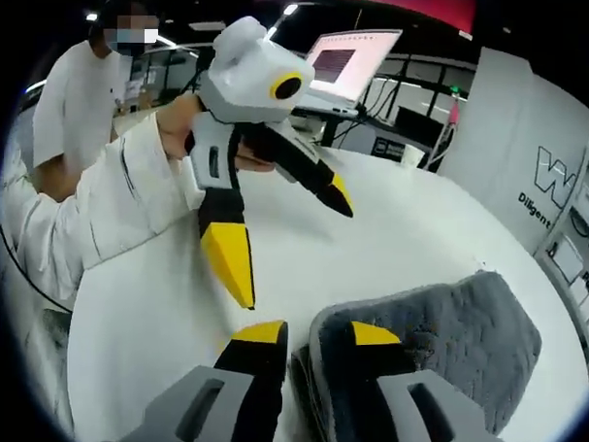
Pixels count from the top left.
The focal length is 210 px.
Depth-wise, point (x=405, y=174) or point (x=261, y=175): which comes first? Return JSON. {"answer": "point (x=261, y=175)"}
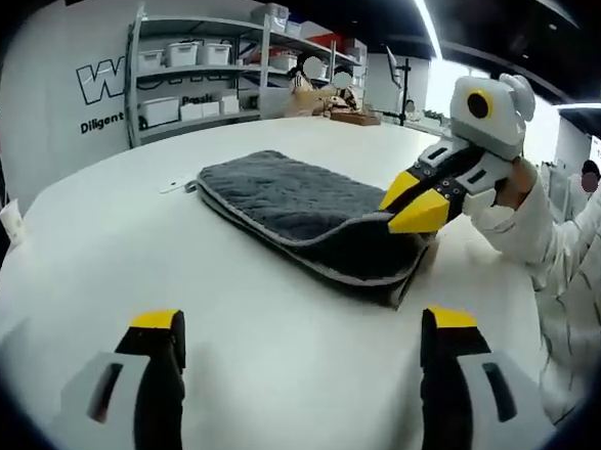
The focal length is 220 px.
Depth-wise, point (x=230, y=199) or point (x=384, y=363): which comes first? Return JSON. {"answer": "point (x=384, y=363)"}
